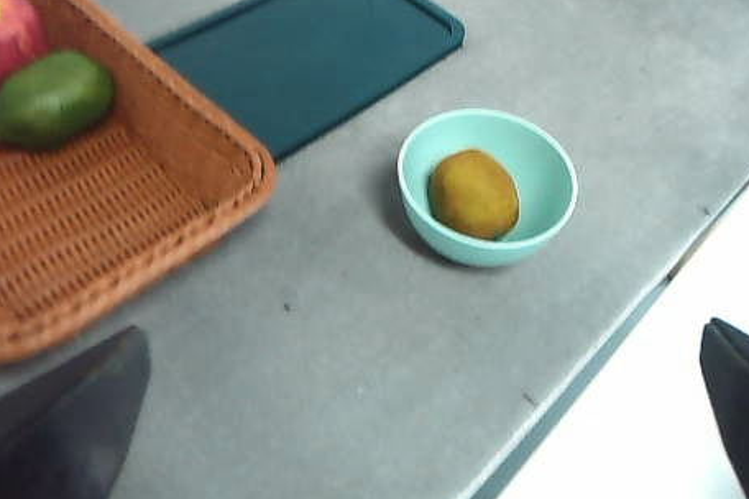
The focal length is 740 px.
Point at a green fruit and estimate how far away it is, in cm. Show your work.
Position in the image: (51, 97)
Edge pixels: (26, 66), (73, 139)
Apparent size = √((73 - 26)² + (139 - 66)²) = 87 px
True size ≈ 5.5 cm
Distance from the camera = focal length · true size / apparent size = 740 · 5.5 / 87 = 46.8 cm
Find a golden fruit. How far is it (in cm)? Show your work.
Position in the image: (473, 192)
Edge pixels: (440, 162), (509, 231)
Apparent size = √((509 - 440)² + (231 - 162)²) = 98 px
True size ≈ 6.6 cm
Distance from the camera = focal length · true size / apparent size = 740 · 6.6 / 98 = 49.8 cm
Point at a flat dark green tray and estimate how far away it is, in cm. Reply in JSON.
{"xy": [309, 48], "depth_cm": 63.3}
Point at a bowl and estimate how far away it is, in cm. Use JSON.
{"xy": [523, 199], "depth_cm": 54.5}
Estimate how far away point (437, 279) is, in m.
0.499
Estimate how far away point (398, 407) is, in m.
0.434
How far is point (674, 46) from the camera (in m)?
0.705
